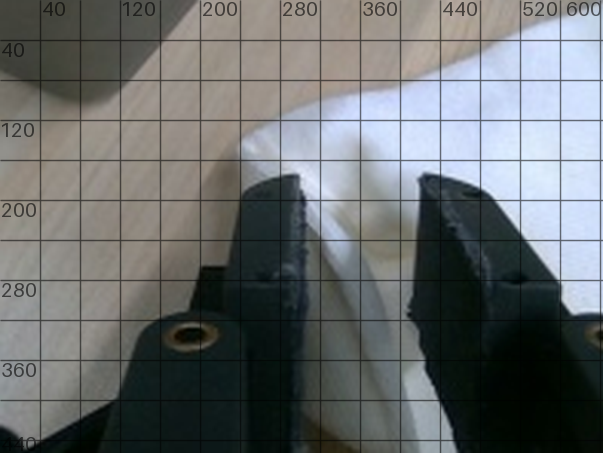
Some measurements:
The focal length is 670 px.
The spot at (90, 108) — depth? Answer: 0.130 metres
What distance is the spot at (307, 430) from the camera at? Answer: 0.098 metres
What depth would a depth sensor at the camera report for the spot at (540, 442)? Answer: 0.073 metres
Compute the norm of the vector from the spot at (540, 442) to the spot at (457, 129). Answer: 0.056 metres
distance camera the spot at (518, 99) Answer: 0.123 metres
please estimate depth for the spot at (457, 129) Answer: 0.113 metres
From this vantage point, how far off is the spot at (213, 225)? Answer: 0.125 metres
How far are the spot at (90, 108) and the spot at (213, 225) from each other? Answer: 0.034 metres
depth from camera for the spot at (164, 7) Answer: 0.128 metres
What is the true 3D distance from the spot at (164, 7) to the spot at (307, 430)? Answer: 0.083 metres
